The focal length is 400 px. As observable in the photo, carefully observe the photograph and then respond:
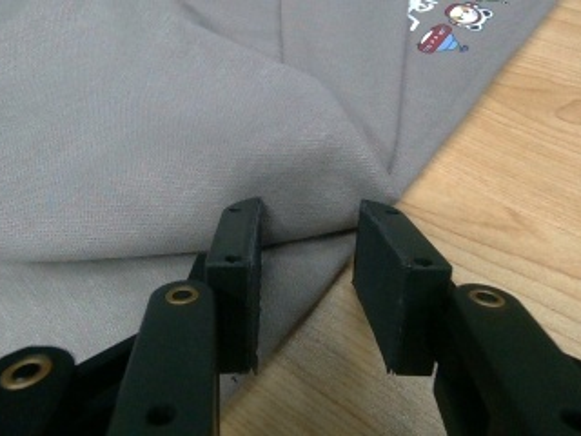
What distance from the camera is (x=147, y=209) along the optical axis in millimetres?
97

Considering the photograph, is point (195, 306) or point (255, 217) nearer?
point (195, 306)

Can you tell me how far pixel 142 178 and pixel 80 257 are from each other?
0.98 inches

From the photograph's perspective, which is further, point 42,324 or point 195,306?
point 42,324

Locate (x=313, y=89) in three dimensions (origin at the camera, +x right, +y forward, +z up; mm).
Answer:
(7, 133, 43)

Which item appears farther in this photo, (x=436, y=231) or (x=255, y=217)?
(x=436, y=231)

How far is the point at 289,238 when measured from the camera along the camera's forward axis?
0.327 feet

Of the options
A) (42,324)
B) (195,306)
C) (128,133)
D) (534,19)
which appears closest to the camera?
(195,306)

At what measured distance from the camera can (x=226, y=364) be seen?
73 mm

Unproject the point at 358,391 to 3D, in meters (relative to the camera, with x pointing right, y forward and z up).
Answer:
(0.016, 0.097, -0.042)

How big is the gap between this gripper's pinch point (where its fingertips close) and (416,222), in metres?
0.036

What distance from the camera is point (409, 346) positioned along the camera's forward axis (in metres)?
0.074

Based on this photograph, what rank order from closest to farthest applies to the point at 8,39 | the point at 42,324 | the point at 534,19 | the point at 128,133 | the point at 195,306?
the point at 195,306 → the point at 42,324 → the point at 128,133 → the point at 8,39 → the point at 534,19

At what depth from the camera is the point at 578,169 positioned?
135 mm

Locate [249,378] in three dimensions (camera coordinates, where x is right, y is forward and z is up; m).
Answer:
(-0.010, 0.097, -0.040)

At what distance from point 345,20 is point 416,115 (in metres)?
0.058

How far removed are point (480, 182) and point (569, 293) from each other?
0.132ft

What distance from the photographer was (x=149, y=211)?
0.097 m

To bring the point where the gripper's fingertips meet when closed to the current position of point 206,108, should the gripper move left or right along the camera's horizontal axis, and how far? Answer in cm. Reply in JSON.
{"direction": "left", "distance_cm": 3.0}

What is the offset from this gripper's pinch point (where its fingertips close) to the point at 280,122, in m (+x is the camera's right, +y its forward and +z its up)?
(-0.006, 0.005, 0.035)

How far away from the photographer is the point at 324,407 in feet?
0.311

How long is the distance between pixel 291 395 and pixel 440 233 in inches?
2.51

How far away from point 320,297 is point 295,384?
0.024 metres

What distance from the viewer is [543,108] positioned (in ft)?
0.490

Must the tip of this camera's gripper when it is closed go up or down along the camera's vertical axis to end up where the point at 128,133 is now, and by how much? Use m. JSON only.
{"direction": "up", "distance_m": 0.032}

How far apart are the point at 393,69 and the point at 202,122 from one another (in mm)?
81

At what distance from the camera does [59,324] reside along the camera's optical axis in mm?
87
